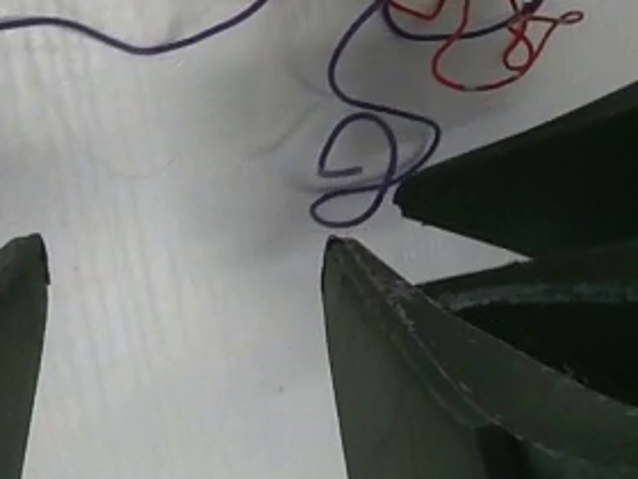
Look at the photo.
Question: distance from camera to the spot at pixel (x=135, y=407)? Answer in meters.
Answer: Roughly 0.246 meters.

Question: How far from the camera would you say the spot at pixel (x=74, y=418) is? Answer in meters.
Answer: Roughly 0.237 meters.

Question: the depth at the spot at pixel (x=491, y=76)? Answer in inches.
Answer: Roughly 11.3 inches.

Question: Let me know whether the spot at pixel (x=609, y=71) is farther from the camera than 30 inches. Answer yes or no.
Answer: No.

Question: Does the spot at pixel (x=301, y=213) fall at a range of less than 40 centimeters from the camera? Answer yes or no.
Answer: Yes.

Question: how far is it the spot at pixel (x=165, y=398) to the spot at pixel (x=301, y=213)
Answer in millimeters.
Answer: Roughly 65 millimeters.

